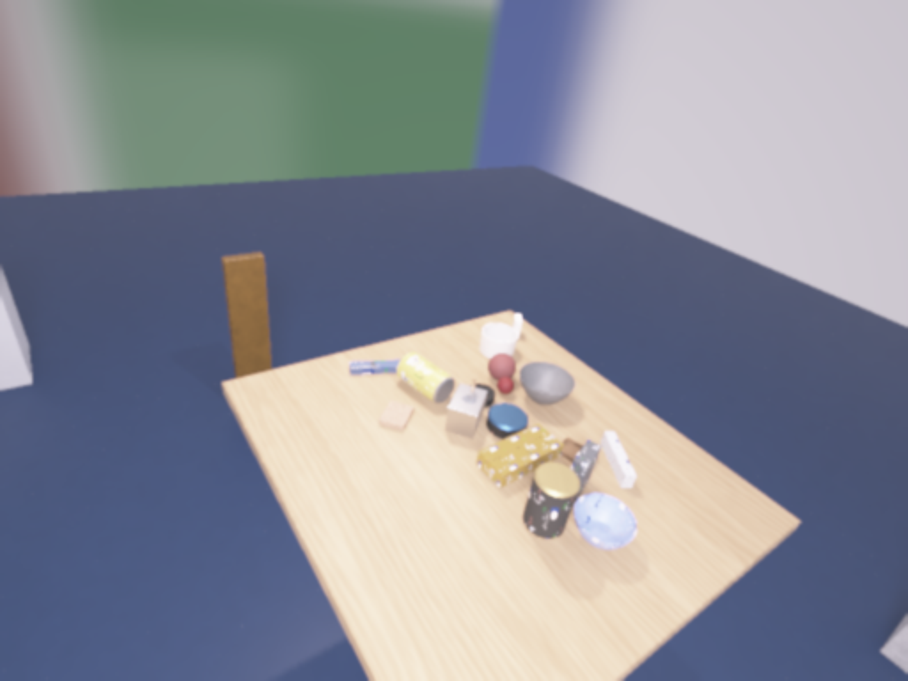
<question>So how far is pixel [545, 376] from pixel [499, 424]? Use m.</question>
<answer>0.227</answer>
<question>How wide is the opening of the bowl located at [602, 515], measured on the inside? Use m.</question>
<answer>0.100</answer>
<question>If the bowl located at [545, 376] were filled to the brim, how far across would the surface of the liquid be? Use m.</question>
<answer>0.123</answer>
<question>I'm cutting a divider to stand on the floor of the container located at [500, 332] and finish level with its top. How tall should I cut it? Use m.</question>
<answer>0.049</answer>
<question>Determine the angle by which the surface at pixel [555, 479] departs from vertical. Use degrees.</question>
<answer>90</answer>
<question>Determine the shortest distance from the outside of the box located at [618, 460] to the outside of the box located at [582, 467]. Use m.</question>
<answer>0.055</answer>
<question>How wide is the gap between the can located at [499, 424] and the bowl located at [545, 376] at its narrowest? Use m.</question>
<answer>0.045</answer>
